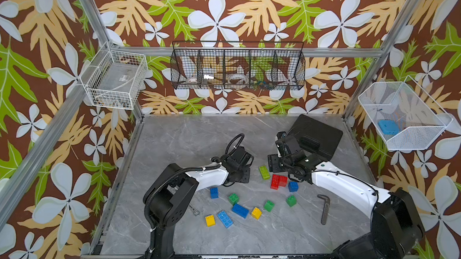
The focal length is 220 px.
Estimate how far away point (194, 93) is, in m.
1.16
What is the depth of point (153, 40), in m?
0.92
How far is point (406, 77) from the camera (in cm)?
82.9
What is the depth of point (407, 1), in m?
0.80
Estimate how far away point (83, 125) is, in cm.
79.5
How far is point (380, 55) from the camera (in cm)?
95.5
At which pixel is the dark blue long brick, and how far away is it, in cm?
(243, 211), 87.7 cm
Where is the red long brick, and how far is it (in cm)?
(277, 181), 94.9 cm
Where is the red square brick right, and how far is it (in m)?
(282, 180), 0.939 m
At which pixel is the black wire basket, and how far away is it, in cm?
(253, 65), 97.8 cm
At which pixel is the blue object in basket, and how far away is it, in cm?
(388, 126), 82.3 cm
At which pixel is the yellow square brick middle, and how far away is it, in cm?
(256, 214), 86.5 cm
